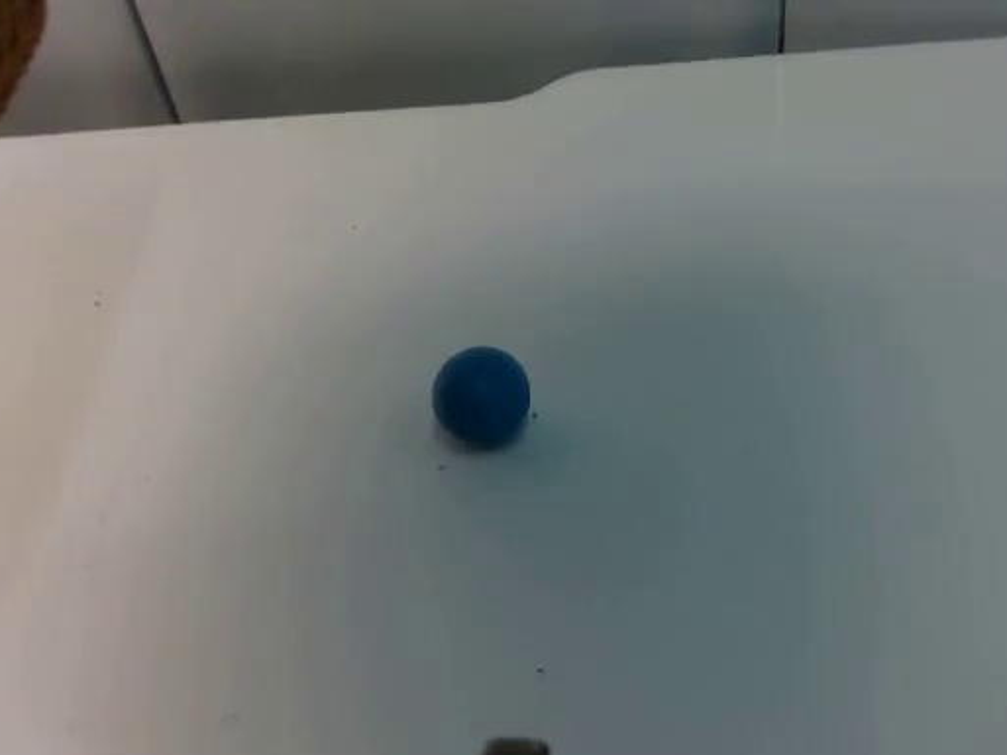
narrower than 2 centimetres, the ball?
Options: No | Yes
No
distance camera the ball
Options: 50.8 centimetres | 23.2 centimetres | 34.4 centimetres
50.8 centimetres
